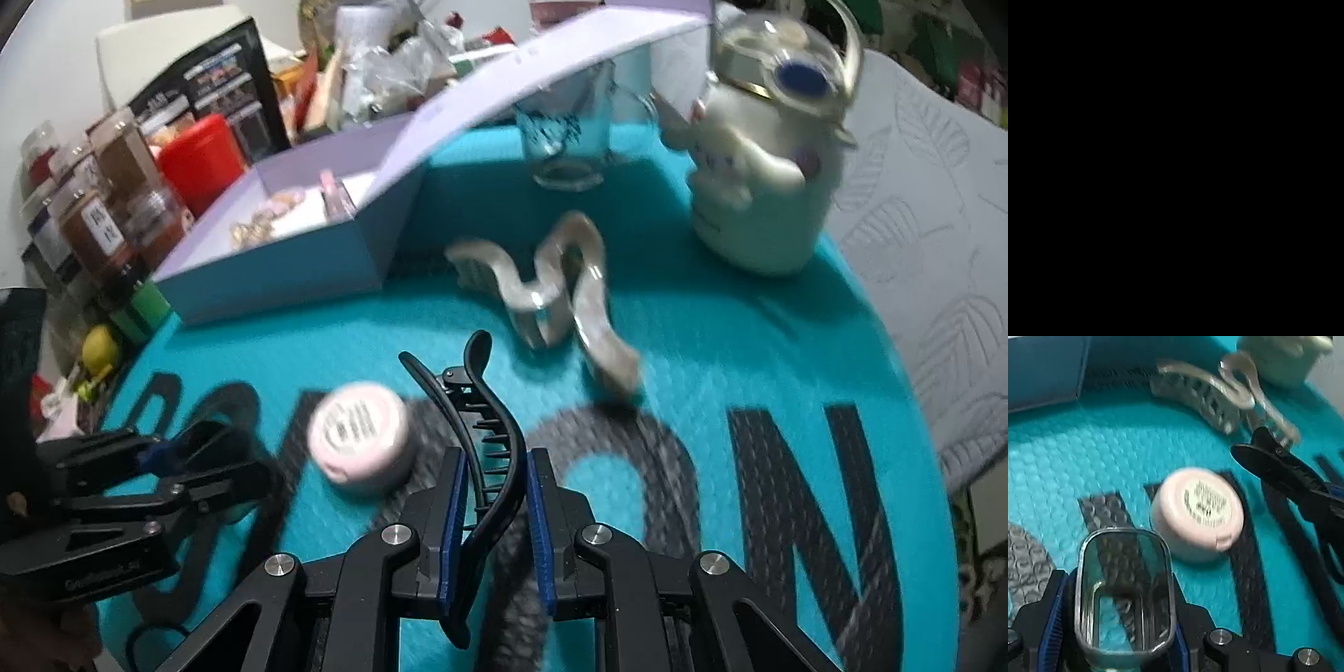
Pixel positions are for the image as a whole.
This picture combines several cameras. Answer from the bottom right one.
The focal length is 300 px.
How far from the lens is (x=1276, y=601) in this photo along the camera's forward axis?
6.53 inches

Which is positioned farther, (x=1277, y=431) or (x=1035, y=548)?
(x=1277, y=431)

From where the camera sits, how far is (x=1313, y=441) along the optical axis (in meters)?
0.29

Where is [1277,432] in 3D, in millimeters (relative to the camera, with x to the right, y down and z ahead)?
(81, -54, 222)

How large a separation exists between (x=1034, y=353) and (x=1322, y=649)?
25.0 cm

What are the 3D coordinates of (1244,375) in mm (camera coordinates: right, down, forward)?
(61, -105, 231)

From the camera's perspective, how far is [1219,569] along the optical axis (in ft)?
0.54

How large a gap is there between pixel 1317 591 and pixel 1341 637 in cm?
3.9

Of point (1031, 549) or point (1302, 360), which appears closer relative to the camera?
point (1031, 549)

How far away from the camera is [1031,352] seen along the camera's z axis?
142mm

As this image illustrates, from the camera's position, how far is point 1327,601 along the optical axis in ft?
0.59

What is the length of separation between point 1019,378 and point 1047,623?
0.14 metres

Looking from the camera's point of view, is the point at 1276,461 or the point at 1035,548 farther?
the point at 1276,461

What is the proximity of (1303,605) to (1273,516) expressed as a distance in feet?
0.21

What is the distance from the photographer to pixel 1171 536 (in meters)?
0.15

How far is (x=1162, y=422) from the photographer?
0.21 m

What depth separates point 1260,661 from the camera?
0.07 meters
